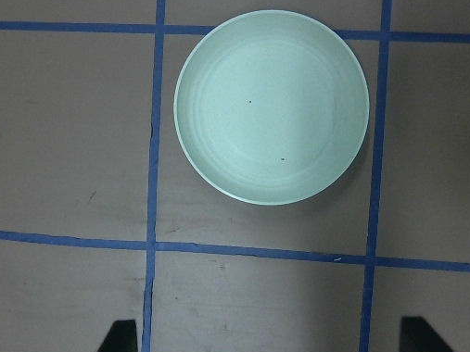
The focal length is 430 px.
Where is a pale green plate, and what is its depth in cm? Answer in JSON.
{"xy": [272, 94], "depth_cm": 46.0}
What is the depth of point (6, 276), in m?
0.497
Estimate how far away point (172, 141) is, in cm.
47.4
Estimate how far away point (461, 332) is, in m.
0.459
